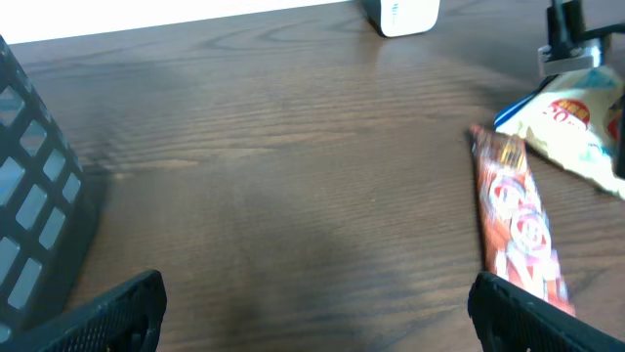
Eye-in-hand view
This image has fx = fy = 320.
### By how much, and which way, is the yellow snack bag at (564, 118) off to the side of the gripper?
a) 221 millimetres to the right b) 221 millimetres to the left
a)

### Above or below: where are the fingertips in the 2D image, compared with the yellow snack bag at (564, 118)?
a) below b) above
a)

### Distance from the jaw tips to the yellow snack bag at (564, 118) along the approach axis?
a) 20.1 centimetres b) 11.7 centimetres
a)

